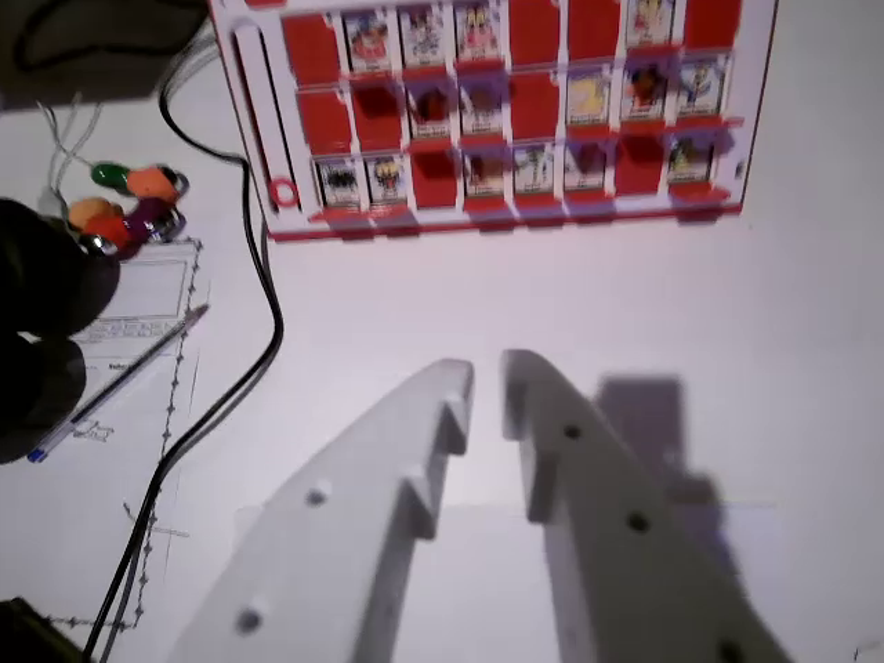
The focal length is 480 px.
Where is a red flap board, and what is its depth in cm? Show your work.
Position in the image: (311, 42)
Edges: (289, 53), (336, 45)
Apparent size = sqrt((336 - 289)^2 + (53 - 45)^2) = 48 px
Actual size ≈ 2.7 cm
Distance = focal length * actual size / apparent size = 480 * 2.7 / 48 = 27.0 cm
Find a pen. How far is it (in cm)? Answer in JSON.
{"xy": [62, 428], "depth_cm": 30.7}
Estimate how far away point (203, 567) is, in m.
0.274
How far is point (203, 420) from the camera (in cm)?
29.4
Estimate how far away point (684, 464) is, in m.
0.265
